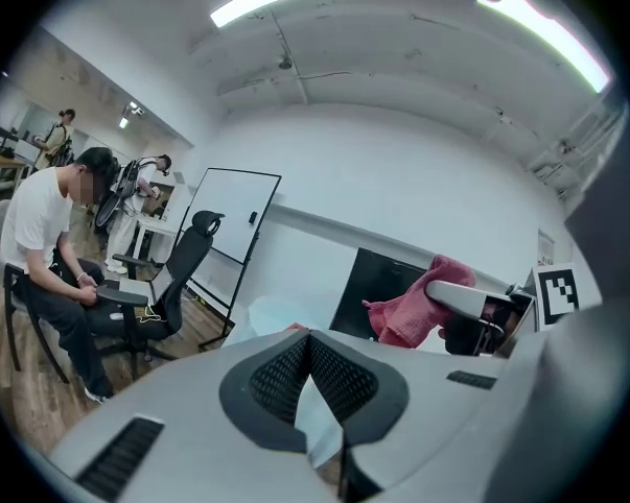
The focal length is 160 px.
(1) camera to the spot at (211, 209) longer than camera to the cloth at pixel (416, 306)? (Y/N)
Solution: Y.
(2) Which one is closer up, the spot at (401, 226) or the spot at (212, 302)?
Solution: The spot at (401, 226).
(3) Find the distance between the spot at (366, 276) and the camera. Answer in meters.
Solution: Approx. 0.73 metres.
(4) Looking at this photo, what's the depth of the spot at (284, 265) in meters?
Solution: Approx. 1.51 metres.
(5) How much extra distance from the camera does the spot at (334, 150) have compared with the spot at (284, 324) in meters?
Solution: Approx. 0.73 metres.
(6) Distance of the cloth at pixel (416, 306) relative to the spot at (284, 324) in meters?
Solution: Approx. 0.65 metres.
